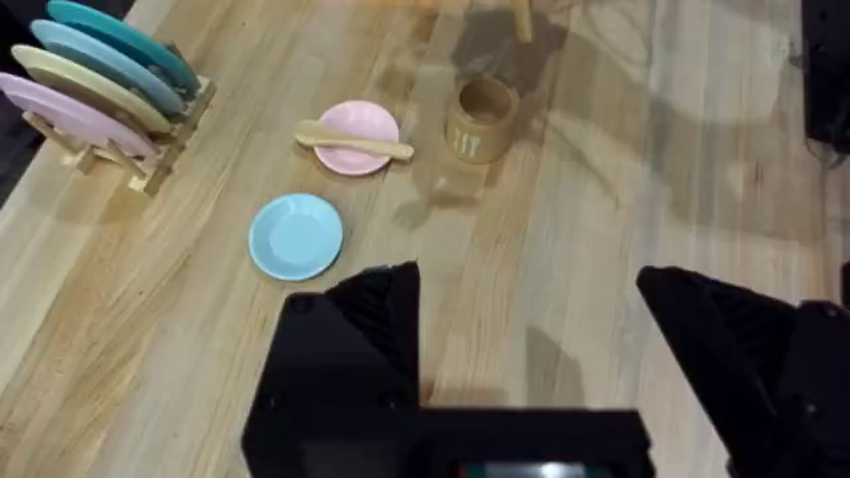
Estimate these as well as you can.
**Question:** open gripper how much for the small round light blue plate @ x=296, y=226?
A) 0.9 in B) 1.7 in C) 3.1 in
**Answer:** C

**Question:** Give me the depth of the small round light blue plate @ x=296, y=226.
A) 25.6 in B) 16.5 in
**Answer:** B

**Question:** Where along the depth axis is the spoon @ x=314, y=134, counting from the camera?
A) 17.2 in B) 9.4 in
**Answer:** A

